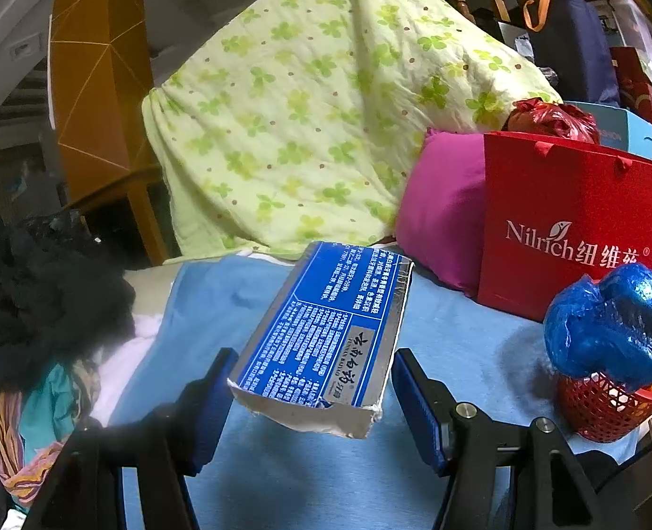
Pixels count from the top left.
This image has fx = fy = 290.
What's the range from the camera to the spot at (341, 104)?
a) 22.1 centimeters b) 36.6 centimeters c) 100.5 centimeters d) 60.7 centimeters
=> c) 100.5 centimeters
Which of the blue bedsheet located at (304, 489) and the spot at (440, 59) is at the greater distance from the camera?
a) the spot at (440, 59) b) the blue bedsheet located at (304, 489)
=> a) the spot at (440, 59)
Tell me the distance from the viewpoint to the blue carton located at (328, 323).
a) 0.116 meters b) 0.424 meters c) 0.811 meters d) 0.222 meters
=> a) 0.116 meters
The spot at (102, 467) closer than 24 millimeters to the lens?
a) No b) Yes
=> a) No
